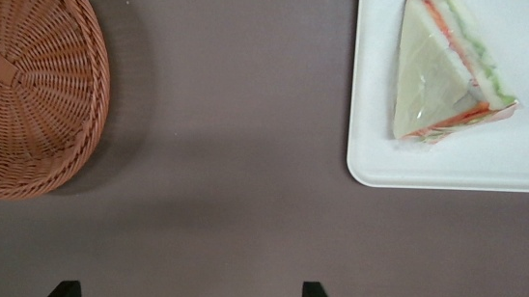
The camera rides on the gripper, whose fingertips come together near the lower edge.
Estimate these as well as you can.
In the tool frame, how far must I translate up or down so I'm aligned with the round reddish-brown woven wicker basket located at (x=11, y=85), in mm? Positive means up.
102

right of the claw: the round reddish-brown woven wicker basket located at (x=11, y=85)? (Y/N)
N

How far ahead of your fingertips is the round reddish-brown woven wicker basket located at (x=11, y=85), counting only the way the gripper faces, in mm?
308

